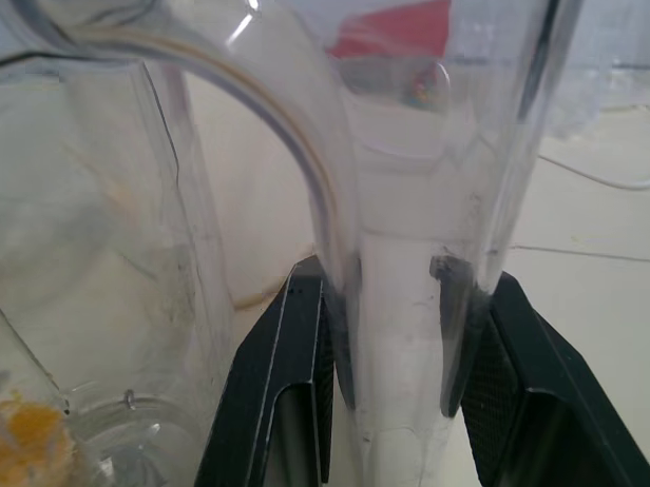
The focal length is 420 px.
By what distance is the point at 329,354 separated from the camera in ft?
0.232

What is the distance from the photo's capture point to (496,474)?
66 mm

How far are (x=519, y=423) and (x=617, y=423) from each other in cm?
1.3

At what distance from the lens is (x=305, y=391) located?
2.37 inches

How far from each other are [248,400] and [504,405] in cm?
3.9

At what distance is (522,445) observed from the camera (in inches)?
2.41

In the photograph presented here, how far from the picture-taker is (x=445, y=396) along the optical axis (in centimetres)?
8.0

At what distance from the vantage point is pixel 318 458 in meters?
0.066

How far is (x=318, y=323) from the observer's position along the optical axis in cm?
6.8

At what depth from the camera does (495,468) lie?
66 millimetres

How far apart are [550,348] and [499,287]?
0.045 feet

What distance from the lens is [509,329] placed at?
66mm

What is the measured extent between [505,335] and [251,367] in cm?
4.0

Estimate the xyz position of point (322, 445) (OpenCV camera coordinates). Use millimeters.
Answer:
(0, 35, 70)

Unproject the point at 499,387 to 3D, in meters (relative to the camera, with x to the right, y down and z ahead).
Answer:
(0.028, 0.023, 0.065)

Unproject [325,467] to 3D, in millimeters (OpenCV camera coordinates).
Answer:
(0, 40, 74)
